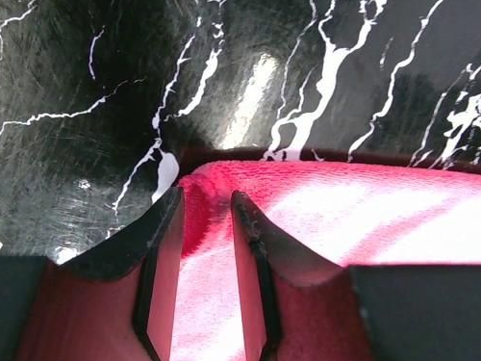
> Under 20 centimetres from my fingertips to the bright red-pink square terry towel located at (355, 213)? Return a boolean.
true
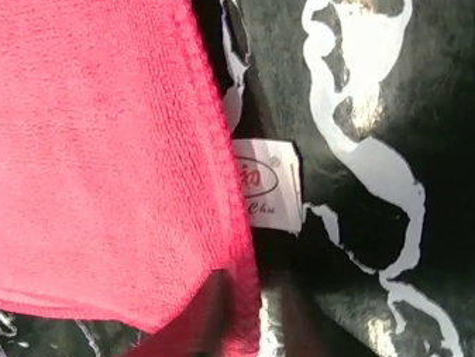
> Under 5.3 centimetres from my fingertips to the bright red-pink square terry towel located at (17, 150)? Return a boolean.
false
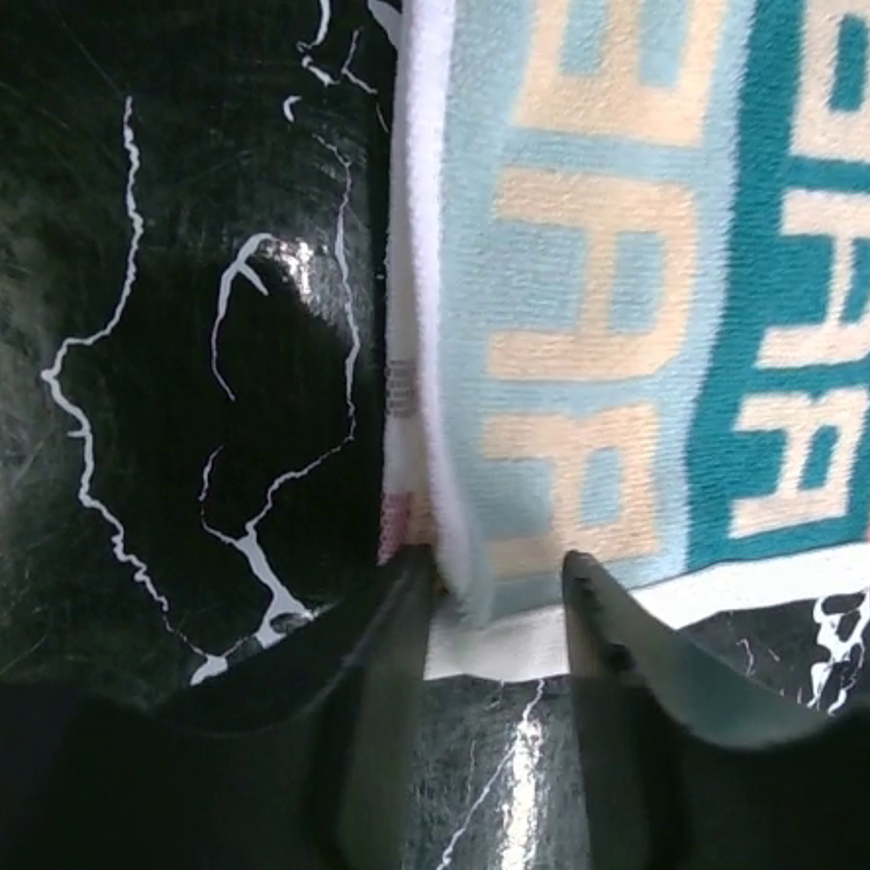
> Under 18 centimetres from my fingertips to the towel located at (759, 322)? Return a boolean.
true
